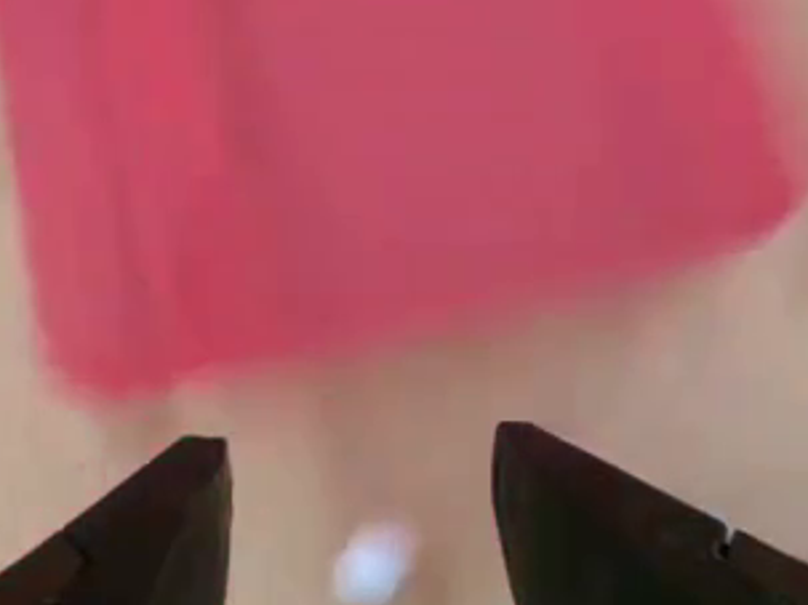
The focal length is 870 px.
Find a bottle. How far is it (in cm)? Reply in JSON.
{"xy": [374, 563], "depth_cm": 25.4}
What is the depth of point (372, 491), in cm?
25.7
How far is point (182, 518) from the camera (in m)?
0.076
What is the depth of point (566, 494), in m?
0.083
